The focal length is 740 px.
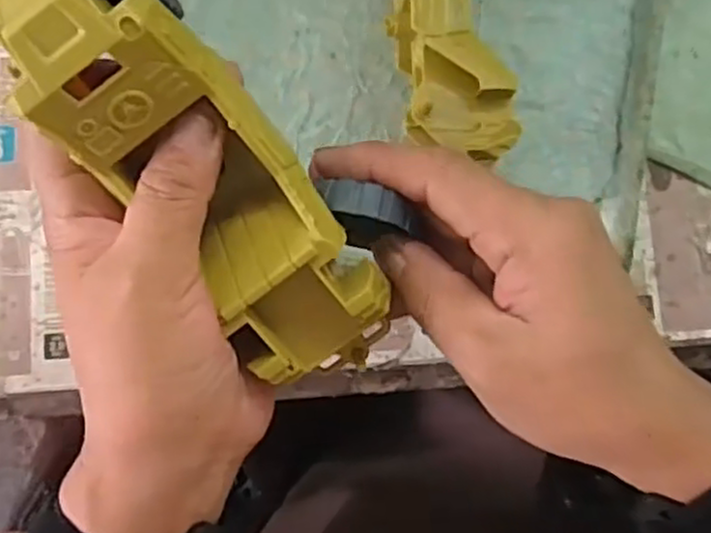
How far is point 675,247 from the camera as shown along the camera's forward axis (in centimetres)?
38.7

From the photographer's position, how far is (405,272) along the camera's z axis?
0.869 feet

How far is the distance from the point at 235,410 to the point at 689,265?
0.262 meters

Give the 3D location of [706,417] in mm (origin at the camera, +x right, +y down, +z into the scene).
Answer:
(118, 50, 246)

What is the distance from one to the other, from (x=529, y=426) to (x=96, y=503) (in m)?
0.140

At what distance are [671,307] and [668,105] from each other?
4.32 inches

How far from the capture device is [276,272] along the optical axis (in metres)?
0.235

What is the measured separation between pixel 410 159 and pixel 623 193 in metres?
0.174

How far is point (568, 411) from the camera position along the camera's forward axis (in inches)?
9.34

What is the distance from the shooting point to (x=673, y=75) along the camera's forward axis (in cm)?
39.4

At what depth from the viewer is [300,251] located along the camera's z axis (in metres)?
0.235

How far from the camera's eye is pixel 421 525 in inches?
14.67

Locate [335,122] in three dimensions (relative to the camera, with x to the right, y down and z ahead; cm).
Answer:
(-1.0, -7.8, 38.5)

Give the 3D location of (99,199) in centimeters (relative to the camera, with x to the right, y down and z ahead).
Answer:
(-8.6, -2.3, 24.9)

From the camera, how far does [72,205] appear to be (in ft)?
0.810

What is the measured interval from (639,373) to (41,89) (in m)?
0.199

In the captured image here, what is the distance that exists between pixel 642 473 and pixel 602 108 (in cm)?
21.2

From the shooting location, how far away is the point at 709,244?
38.9 centimetres
